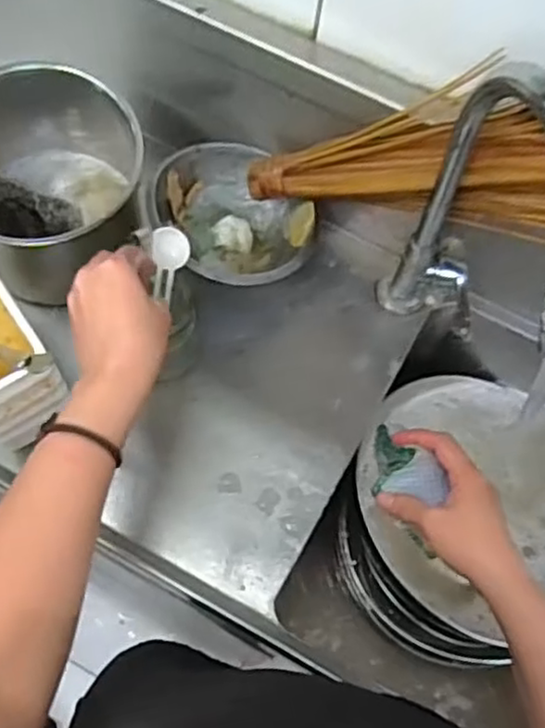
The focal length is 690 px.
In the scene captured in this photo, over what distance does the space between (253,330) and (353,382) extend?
0.104m

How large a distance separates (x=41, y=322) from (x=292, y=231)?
24.8cm

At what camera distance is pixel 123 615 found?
1.281 metres

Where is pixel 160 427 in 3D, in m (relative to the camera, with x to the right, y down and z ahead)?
(-0.102, 0.059, 0.611)

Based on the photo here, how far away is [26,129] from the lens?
2.028 feet

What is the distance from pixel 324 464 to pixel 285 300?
0.532 feet

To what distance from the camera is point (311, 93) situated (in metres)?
0.633

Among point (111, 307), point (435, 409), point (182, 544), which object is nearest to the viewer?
point (111, 307)

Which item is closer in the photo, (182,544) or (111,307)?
(111,307)

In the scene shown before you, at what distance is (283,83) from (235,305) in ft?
0.605

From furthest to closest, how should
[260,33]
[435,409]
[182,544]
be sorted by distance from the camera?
[435,409] → [260,33] → [182,544]

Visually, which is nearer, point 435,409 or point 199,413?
point 199,413

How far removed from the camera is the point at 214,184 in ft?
2.221

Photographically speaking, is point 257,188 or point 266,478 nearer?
point 266,478

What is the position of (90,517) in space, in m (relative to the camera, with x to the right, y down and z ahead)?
(-0.108, 0.091, 0.389)

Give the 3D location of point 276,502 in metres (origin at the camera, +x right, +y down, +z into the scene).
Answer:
(0.003, 0.121, 0.585)

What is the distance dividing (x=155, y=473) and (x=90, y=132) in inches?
12.26

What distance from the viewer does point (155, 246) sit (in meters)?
0.562

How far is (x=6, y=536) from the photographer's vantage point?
1.153ft

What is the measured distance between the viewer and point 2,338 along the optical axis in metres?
0.551

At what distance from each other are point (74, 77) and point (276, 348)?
0.283 meters

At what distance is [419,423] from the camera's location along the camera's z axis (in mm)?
758

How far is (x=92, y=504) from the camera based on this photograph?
0.394 m
